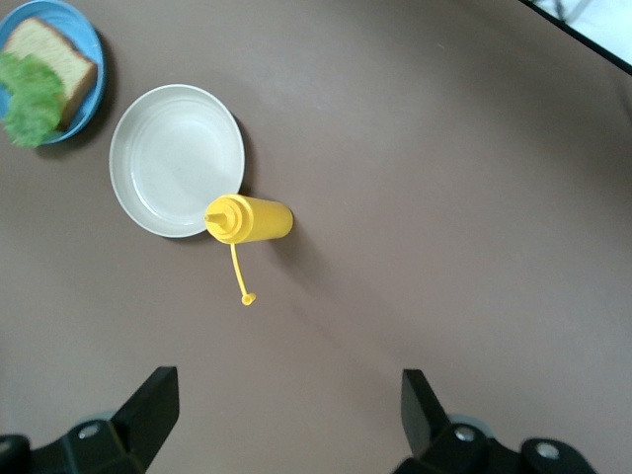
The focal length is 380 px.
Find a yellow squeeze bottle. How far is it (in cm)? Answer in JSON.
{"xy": [253, 218], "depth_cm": 37.1}
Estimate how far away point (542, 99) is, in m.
0.42
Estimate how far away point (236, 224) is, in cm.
35.1
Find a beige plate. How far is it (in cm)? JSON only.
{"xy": [177, 159], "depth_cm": 51.8}
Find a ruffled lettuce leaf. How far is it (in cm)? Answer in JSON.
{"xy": [31, 109], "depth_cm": 52.4}
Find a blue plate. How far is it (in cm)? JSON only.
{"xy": [92, 54], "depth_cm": 53.2}
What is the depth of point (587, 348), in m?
0.42
